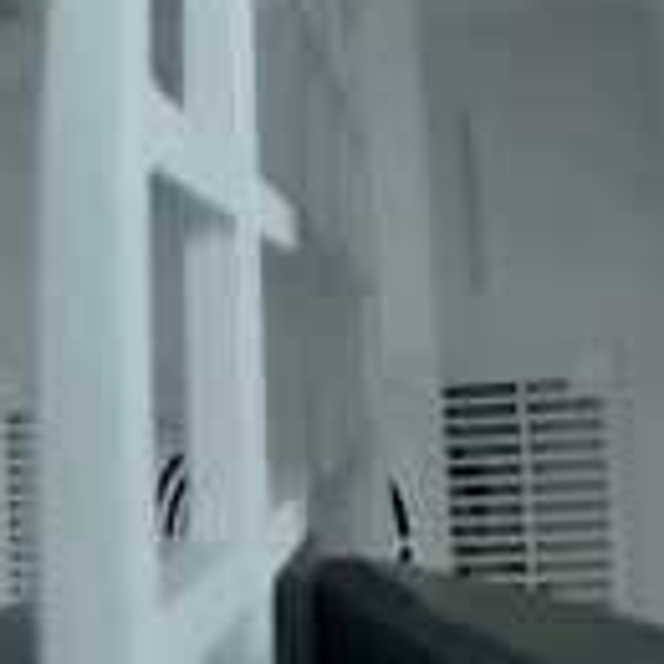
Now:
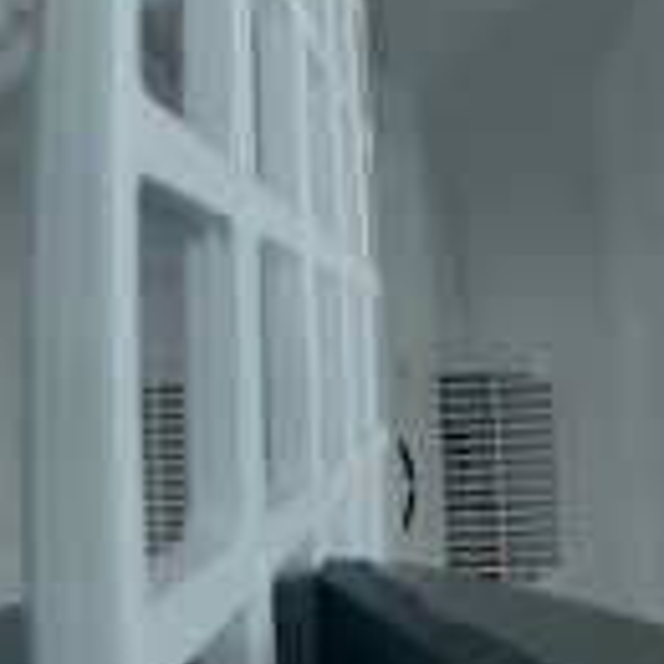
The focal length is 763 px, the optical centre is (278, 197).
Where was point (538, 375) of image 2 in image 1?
[584, 385]
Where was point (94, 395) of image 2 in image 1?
moved
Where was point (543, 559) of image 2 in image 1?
hidden
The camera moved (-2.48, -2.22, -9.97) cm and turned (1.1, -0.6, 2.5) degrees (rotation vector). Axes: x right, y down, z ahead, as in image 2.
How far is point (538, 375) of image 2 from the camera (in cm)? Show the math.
In image 1: (584, 385)
Lens distortion: too large to triangulate
Depth ≈ 27.7 cm
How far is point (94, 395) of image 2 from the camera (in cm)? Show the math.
In image 1: it moved, so can't triangulate
Depth ≈ 5.5 cm
